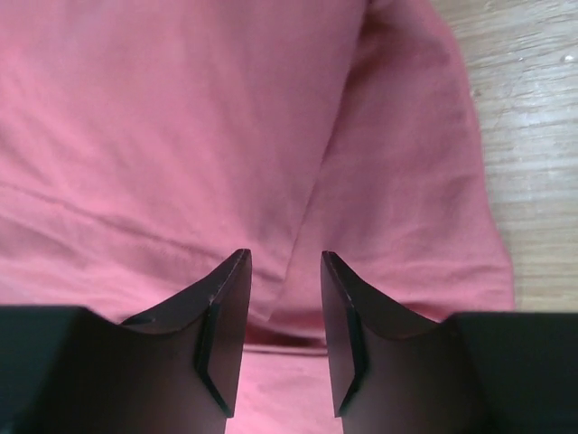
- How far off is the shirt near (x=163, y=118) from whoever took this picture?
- 0.14 m
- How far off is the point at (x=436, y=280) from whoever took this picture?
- 0.15 m
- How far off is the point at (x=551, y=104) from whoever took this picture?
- 0.10 m
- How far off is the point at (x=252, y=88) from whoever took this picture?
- 0.13 m
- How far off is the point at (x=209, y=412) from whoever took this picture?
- 0.08 m
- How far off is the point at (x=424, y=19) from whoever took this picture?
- 0.10 m
